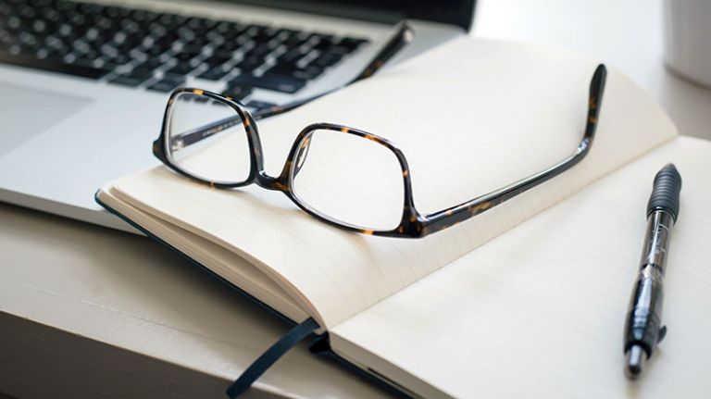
**Question:** For the log: distance between the black pen grip near (666, 192) and the black keyboard key near (270, 82)?
**Answer:** 24.2cm

**Question:** What's the span of the tortoiseshell eyeglass frame along its longest direction?
**Answer:** 17.7cm

**Question:** Before I go further, how long is the eyeglasses?
**Answer:** 18.5cm

**Question:** Could you tell me the width of the black pen grip?
**Answer:** 1.2cm

**Question:** Compute the real length of the lined notebook page near (447, 159).
**Answer:** 22.9cm

**Question:** Tell me the actual length of the black keyboard key near (270, 82).
**Answer:** 4.0cm

